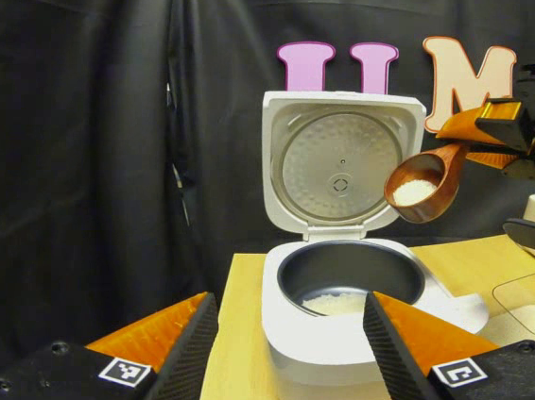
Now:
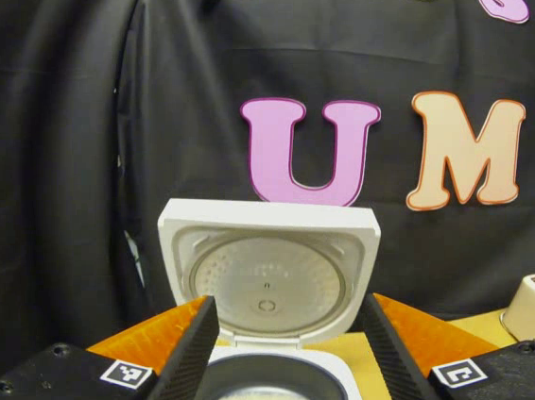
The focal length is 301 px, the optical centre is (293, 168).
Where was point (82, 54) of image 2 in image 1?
[138, 4]
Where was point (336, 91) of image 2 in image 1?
[360, 35]
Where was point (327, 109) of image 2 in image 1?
[353, 50]
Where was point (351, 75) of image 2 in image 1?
[371, 23]
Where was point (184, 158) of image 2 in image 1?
[232, 91]
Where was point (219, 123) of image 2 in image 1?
[259, 64]
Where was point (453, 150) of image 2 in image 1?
[458, 83]
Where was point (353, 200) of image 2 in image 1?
hidden
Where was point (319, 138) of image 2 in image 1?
[347, 73]
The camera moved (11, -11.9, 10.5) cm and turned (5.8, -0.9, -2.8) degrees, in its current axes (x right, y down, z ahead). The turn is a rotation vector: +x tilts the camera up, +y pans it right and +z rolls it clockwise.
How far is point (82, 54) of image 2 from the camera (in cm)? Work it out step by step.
In image 1: (138, 4)
Lens distortion: too large to triangulate
Estimated depth ≈ 47.3 cm
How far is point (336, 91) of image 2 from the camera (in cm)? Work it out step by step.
In image 1: (360, 35)
Lens distortion: too large to triangulate
Estimated depth ≈ 64.5 cm
